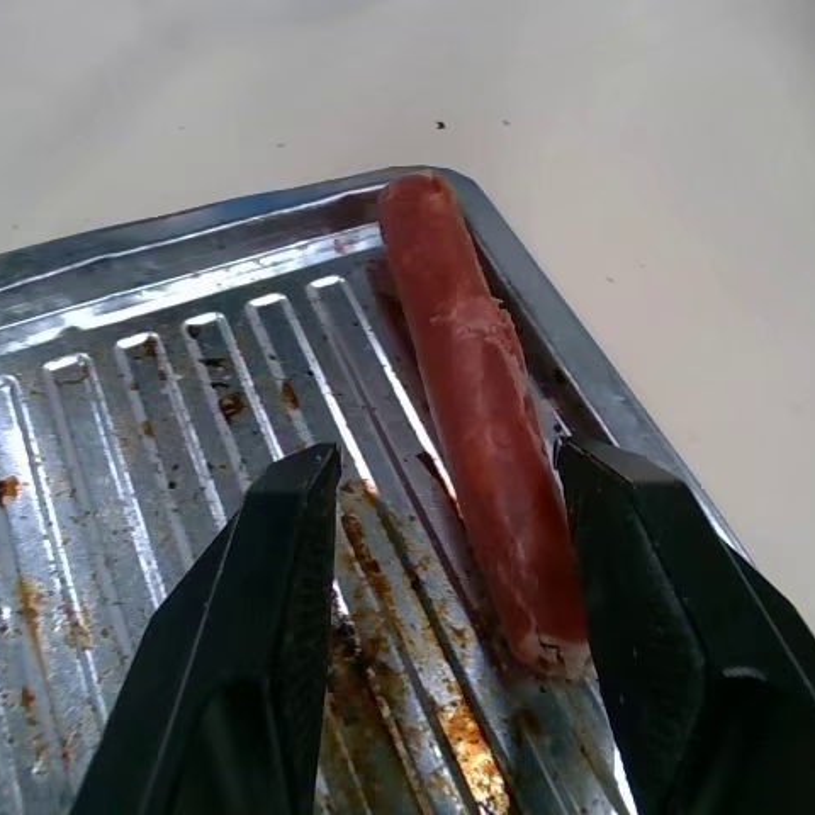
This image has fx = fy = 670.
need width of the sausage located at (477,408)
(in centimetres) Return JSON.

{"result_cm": 1.7}

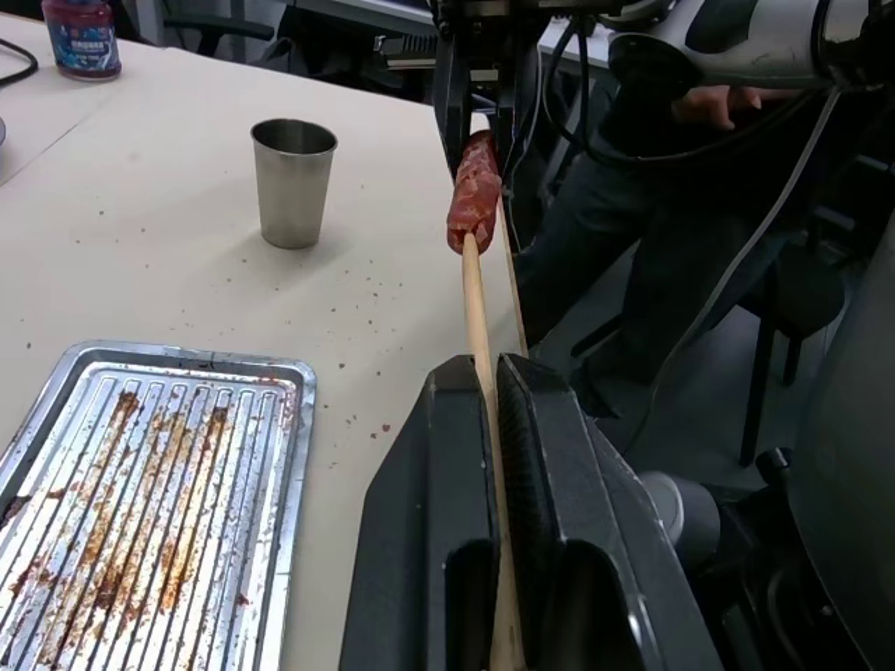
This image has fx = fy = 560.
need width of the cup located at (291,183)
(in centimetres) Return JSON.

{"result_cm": 5.2}

